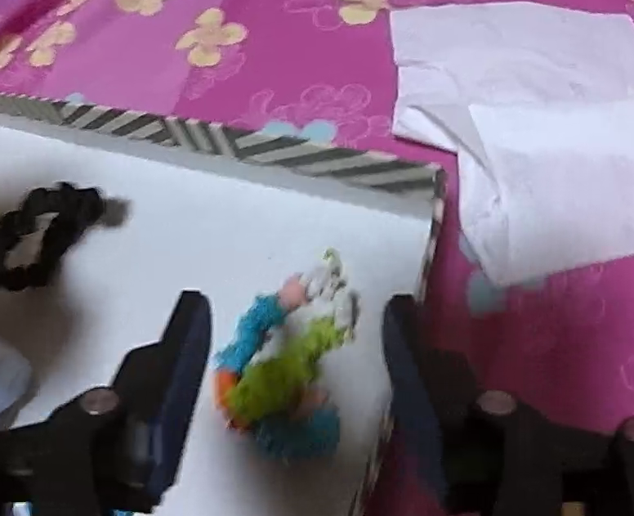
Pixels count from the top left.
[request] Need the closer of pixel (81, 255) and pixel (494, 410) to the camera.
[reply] pixel (494, 410)
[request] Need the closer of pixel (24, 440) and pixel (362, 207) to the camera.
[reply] pixel (24, 440)
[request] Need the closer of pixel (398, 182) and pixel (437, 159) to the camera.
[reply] pixel (398, 182)
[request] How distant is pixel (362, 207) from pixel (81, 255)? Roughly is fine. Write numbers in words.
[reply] one hundred twenty-six millimetres
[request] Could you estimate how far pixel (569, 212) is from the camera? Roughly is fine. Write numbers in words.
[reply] one hundred sixty-seven millimetres
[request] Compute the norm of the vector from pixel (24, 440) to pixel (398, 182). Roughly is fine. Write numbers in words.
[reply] one hundred thirty-four millimetres
